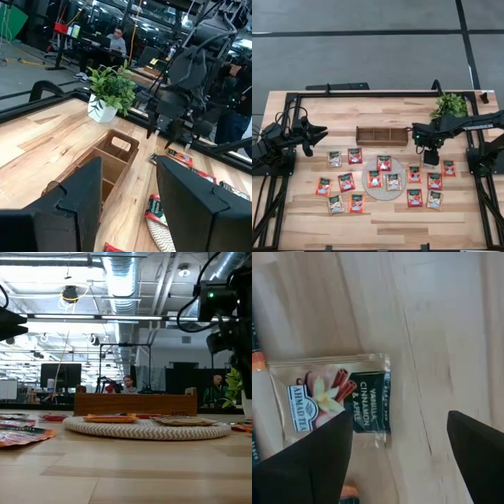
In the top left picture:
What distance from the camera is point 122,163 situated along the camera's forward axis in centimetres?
39.6

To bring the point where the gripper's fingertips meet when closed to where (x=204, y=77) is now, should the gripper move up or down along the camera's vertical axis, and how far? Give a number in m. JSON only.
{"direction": "up", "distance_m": 0.115}

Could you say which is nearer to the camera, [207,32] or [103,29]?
[207,32]

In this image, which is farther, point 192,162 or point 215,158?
point 215,158

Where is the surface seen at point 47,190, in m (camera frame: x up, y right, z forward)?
(-0.074, -0.090, 0.255)

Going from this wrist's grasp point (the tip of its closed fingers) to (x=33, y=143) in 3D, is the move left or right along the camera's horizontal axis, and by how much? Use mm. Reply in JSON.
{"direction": "left", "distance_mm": 182}

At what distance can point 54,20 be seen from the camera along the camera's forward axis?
12.507ft

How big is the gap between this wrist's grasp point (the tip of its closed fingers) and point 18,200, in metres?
0.249

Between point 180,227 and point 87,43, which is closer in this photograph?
point 180,227

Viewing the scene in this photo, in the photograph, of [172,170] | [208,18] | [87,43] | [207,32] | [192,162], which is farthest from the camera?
[87,43]

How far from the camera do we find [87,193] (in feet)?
0.231

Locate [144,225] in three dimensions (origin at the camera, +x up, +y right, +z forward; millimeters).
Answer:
(-152, 28, 345)

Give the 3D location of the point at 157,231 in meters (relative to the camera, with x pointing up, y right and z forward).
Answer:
(-0.155, 0.045, 0.334)

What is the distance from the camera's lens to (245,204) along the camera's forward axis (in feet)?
0.208

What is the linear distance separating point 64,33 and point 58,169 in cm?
380.4

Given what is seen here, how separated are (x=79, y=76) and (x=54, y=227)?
13.939 feet

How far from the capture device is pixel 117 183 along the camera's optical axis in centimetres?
33.6

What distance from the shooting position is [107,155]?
0.399 metres

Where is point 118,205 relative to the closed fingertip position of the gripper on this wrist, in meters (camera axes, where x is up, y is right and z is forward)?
(-0.109, -0.015, 0.254)

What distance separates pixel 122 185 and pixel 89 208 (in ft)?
1.177

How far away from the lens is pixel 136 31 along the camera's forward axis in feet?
12.211

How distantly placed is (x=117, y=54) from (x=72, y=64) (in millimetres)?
963

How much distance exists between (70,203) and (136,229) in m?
0.302

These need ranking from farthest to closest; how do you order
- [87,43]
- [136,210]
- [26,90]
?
[87,43] > [26,90] > [136,210]

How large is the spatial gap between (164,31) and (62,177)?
3.809 metres

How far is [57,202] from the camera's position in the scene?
6.2 cm

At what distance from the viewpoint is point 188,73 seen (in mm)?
419
